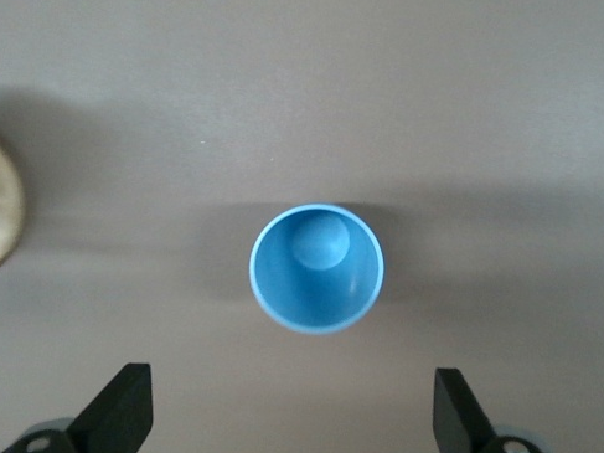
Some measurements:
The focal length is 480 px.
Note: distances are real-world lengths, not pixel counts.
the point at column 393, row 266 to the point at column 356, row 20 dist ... 7.7 inches
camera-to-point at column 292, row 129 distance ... 14.8 inches
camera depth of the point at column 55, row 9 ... 14.6 inches
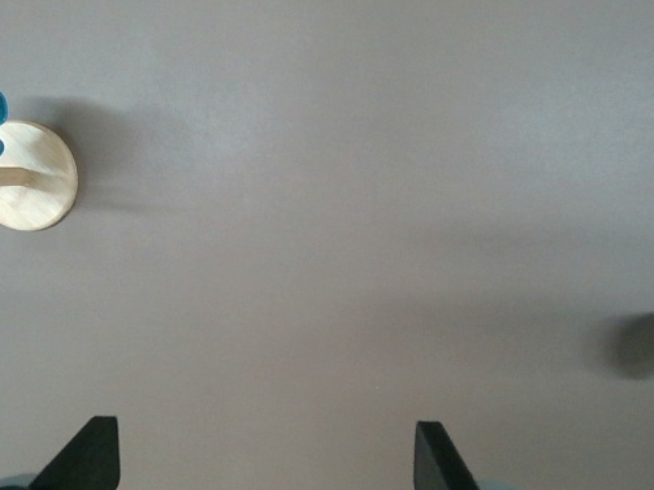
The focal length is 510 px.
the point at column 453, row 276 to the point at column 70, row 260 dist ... 18.5 inches
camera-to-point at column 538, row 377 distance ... 24.8 inches
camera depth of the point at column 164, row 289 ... 24.1 inches
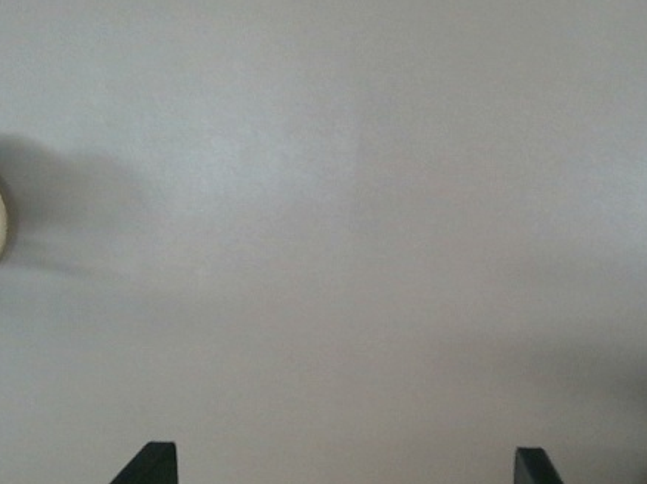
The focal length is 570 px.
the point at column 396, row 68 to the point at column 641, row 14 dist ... 8.8 inches
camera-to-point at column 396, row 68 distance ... 20.9 inches
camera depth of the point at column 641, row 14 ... 19.2 inches
